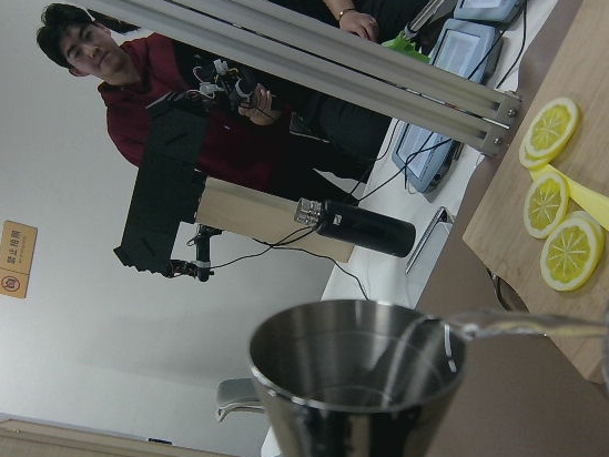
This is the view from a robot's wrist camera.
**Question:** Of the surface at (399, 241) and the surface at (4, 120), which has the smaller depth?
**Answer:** the surface at (399, 241)

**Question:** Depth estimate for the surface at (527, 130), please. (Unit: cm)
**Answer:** ~51.5 cm

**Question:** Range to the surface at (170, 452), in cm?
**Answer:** ~215.9 cm

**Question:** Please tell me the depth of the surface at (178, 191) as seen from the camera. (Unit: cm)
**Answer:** ~119.7 cm

